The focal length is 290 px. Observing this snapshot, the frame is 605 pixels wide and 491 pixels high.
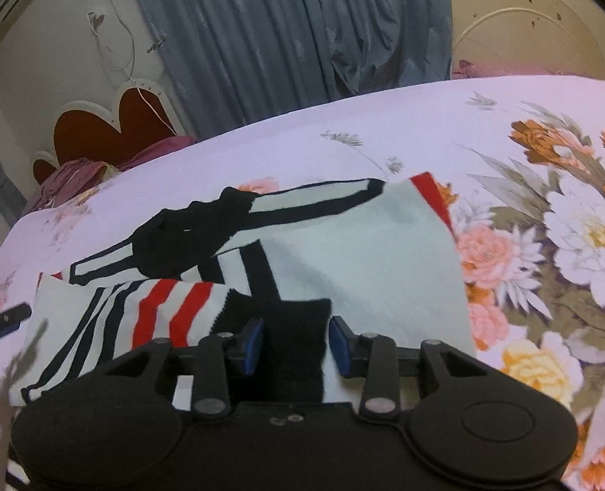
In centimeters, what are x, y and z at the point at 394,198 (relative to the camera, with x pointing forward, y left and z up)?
(21.7, -7.2, 3.7)

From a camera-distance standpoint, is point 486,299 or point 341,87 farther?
point 341,87

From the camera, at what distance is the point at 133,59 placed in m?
1.161

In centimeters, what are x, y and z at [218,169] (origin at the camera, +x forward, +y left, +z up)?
(37.3, 11.4, 10.5)

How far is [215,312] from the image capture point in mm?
194

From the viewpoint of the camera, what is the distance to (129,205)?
1.280 ft

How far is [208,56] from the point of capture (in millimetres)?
1168

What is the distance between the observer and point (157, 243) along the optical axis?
288mm

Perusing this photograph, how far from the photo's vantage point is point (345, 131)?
1.151 ft

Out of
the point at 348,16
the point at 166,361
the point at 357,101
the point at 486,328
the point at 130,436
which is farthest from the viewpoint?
the point at 348,16

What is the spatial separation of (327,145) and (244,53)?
122.4 cm

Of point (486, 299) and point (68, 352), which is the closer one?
point (486, 299)

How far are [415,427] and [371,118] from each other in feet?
1.250

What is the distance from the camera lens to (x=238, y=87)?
129.8 cm

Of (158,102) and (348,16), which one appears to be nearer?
(348,16)

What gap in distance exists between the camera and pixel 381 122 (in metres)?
0.343

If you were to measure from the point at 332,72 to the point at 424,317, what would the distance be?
4.632 feet

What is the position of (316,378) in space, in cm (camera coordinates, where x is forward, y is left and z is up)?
(14.2, -0.8, -7.0)

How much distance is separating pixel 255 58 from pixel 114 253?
1295 mm

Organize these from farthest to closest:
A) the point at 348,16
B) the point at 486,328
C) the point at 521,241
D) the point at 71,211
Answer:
the point at 348,16
the point at 71,211
the point at 521,241
the point at 486,328

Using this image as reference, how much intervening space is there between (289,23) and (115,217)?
125.1cm

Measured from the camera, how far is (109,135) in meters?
1.410

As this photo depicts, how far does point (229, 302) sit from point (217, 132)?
1.484 m
